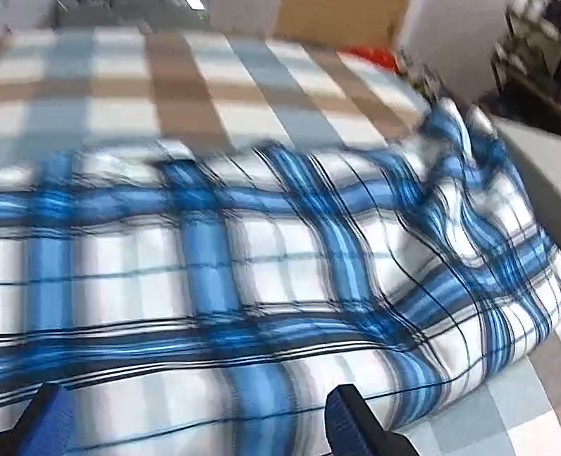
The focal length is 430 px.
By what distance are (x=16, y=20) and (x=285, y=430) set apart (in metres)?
1.566

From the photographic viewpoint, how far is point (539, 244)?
0.336 m

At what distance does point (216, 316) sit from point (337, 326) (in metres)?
0.066

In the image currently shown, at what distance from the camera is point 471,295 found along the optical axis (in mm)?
259

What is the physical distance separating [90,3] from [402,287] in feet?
4.087

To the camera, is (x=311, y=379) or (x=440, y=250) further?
(x=440, y=250)

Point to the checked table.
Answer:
(170, 82)

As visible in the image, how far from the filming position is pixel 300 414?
17.7cm

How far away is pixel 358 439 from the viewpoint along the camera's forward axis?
90mm

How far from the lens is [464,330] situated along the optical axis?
0.240m

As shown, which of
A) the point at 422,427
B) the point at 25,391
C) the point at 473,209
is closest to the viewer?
the point at 25,391

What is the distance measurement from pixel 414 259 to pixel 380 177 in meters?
0.075

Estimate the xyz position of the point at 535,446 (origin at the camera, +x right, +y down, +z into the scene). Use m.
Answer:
(0.194, 0.146, 0.247)

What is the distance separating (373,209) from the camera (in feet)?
1.005

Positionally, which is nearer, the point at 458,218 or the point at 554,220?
the point at 458,218

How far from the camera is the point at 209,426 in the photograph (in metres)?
0.164

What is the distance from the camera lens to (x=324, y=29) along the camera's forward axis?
2035 millimetres

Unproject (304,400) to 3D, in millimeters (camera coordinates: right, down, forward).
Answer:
(12, 75, 181)
